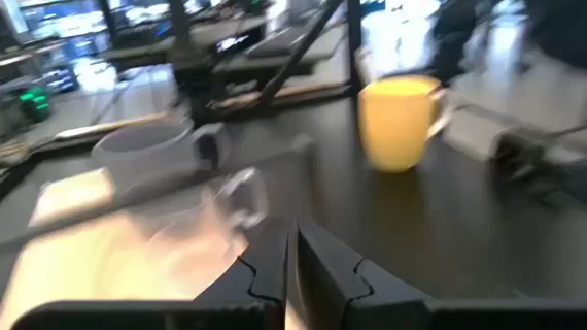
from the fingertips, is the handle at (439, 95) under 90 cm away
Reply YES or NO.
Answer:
YES
